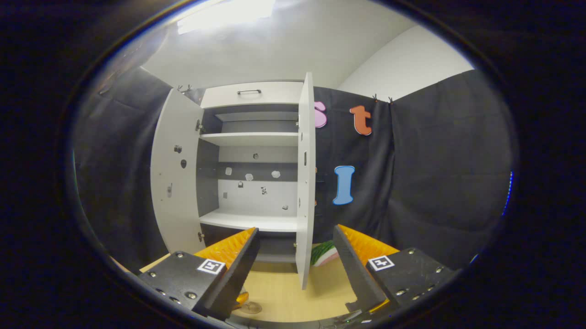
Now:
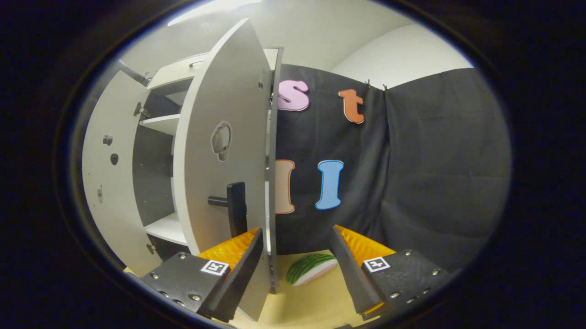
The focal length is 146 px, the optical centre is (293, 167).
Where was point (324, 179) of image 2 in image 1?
[339, 180]
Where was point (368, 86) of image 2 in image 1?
[375, 100]
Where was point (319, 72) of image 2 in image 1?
[333, 92]
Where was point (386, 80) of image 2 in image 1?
[390, 92]
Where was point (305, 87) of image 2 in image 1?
[323, 107]
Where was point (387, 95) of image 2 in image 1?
[392, 107]
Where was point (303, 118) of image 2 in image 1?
[322, 132]
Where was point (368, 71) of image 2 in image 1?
[373, 85]
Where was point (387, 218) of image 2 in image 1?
[393, 213]
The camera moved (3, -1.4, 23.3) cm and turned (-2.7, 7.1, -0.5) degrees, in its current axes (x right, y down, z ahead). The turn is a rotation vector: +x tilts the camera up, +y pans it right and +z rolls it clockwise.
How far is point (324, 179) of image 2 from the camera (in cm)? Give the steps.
Same point in image 1: (339, 180)
Lens distortion: small
With the camera's turn undone = (339, 180) rotated by (2.7, -7.1, 0.5) degrees = (320, 173)
Parallax in y = 173 − 179 = -6 px, too small to triangulate
Estimated depth ≈ 77.5 cm
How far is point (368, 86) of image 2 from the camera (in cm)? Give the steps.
Same point in image 1: (375, 100)
Lens distortion: too large to triangulate
Estimated depth ≈ 85.2 cm
